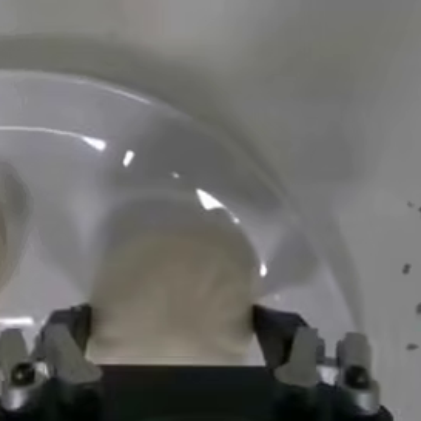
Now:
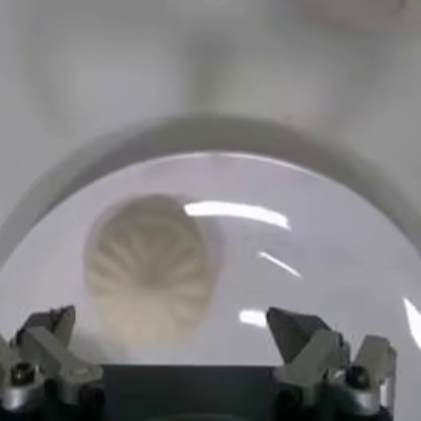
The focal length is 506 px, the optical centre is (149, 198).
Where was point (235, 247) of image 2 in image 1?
[40, 201]
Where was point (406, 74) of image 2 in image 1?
out of view
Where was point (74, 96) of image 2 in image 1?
out of view
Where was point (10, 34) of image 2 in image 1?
out of view
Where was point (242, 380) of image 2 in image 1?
on the gripper
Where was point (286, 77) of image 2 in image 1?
out of view
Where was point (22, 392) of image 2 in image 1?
on the gripper
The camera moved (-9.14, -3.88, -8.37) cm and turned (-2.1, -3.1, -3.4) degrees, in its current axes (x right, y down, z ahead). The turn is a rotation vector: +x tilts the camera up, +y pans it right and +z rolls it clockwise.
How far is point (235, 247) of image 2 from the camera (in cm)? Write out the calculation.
Match in image 1: (40, 201)
Lens distortion: small
Corrected for the turn = (40, 201) rotated by (2.1, 3.1, 3.4) degrees = (69, 177)
Shift in x = 69 - 235 = -166 px
Pixels from centre = 69 - 149 = -80 px
Depth = (focal length × move right - pixels from centre × move ahead) / shift = (506 × (-9.14) - (-80) × (-8.37)) / (-166) = (-4624.84 - 669.6) / (-166) = -5294.44 / (-166) = 31.9 cm
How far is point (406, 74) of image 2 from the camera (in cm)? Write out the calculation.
Match in image 1: out of view, so can't triangulate
Depth ≈ 33.0 cm
